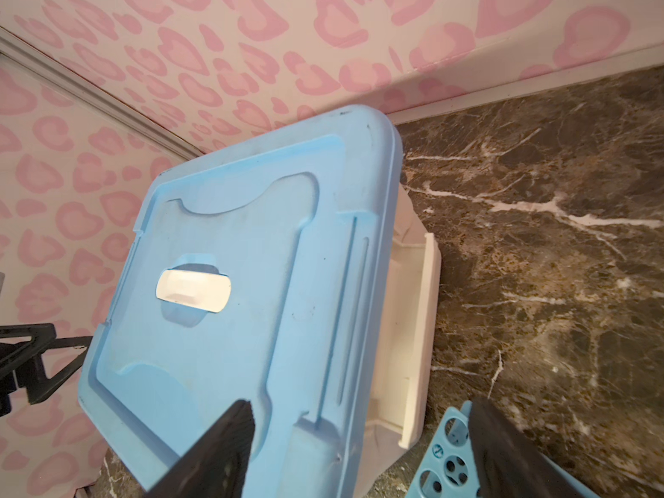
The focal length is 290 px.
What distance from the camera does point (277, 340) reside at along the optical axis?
161 mm

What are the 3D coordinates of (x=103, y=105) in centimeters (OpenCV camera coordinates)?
(-45.6, -27.1, 62.8)

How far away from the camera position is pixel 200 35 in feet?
1.356

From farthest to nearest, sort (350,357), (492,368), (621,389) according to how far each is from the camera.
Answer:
(492,368), (621,389), (350,357)

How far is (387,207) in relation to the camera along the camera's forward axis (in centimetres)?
14.6

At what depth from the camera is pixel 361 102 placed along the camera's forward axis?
1.411ft

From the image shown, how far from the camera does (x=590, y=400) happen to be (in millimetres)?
193

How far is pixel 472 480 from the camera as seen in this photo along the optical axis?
18.0 cm

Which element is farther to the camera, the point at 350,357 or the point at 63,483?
the point at 63,483

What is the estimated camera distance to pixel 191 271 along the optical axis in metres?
0.239

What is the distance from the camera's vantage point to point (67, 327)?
2.078 feet

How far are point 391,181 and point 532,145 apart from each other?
218mm

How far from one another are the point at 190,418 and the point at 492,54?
0.417 m

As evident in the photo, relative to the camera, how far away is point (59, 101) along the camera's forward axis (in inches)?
23.65

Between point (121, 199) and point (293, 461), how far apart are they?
735mm

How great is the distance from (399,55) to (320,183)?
0.853ft

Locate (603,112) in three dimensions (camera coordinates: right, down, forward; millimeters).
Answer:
(248, -117, 240)

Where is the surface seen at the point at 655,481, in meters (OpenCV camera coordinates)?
(0.208, 0.140, 0.164)

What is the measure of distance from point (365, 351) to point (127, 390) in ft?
0.747

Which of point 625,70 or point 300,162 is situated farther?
point 625,70

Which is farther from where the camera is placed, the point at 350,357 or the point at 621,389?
the point at 621,389

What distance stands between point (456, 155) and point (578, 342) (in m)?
0.210

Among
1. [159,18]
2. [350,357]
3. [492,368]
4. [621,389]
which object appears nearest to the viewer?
[350,357]
